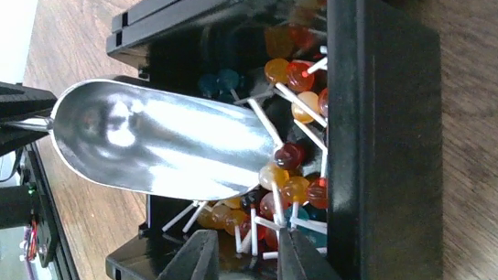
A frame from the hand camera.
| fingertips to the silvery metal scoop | 12cm. |
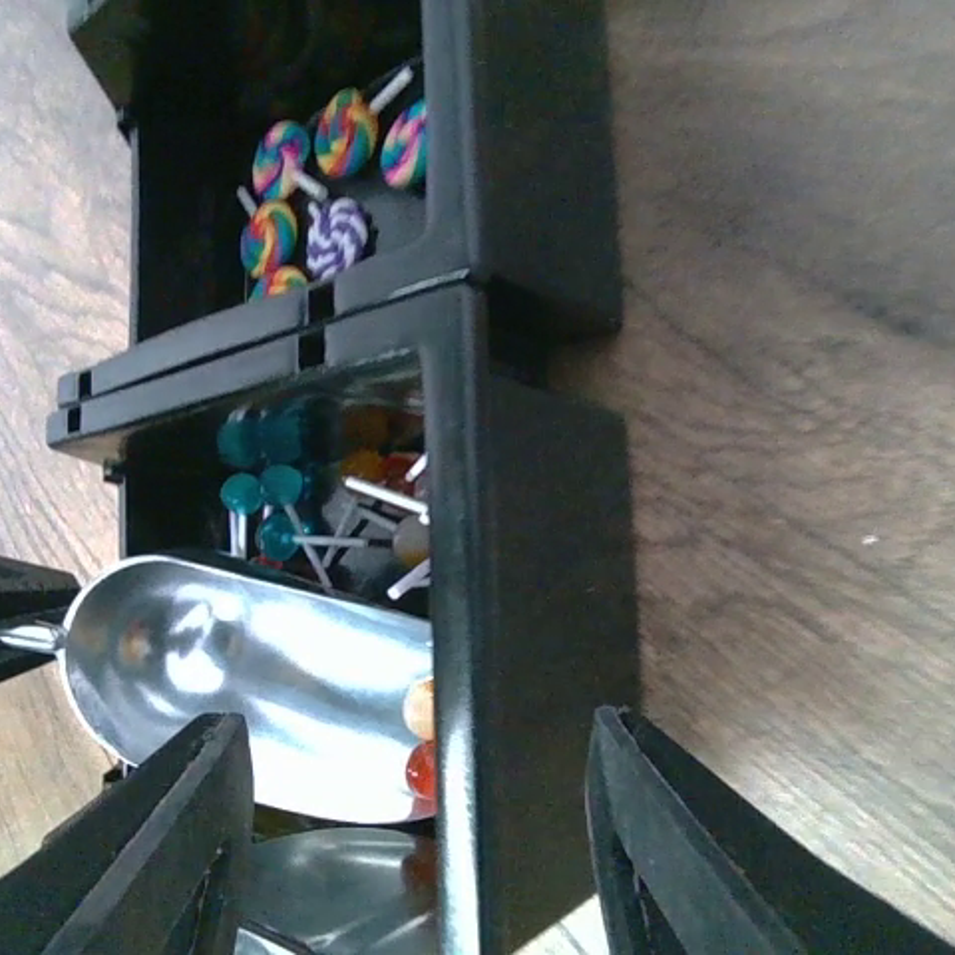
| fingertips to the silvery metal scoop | 13cm. |
